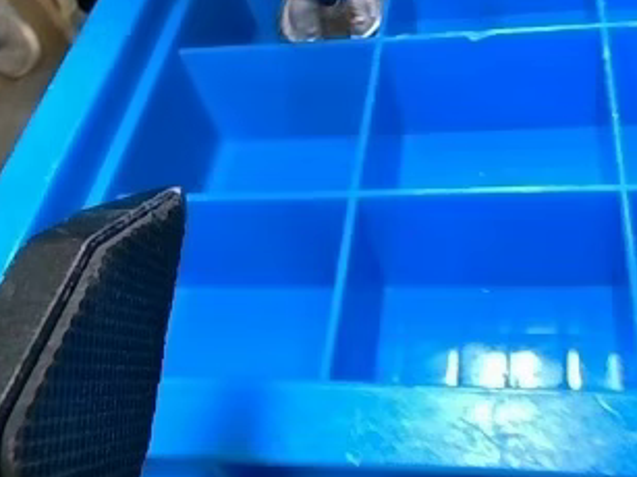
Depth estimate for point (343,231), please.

17.9 cm.

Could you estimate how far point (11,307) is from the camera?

7.2 cm.

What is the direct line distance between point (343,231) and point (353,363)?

2.9 cm.

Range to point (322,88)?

21.0 cm.

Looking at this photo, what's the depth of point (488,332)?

18.1 cm.

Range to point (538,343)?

17.8 cm.

